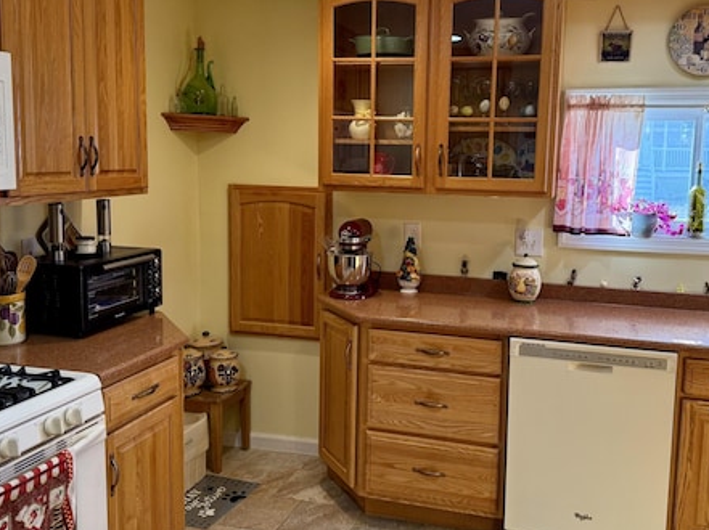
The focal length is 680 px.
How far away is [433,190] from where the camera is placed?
116 inches

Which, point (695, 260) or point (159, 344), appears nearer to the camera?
point (159, 344)

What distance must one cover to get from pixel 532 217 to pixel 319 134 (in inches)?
41.9

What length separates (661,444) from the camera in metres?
2.49

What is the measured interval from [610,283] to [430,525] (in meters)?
1.34

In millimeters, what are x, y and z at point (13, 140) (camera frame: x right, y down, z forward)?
(-1021, -377, 2107)

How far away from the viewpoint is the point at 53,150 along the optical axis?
91.1 inches

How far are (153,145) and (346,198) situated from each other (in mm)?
947

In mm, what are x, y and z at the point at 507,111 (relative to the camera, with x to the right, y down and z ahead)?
(658, -661, 2843)

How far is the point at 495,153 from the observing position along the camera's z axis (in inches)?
113

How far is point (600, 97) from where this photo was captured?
114 inches

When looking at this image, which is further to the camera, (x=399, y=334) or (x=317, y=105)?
(x=317, y=105)

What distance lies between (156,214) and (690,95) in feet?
8.23

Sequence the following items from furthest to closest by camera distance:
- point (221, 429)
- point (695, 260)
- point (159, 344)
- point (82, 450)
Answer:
point (221, 429), point (695, 260), point (159, 344), point (82, 450)

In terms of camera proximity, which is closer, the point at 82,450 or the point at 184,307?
the point at 82,450

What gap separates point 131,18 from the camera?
104 inches

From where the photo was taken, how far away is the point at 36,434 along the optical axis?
6.05 feet

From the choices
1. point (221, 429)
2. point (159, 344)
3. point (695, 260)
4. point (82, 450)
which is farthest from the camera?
point (221, 429)

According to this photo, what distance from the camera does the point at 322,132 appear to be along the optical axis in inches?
121

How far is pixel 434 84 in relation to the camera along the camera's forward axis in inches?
113

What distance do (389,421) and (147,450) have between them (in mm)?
980

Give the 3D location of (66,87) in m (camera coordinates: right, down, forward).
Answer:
(-0.97, -0.60, 2.34)

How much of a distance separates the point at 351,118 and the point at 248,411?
65.5 inches
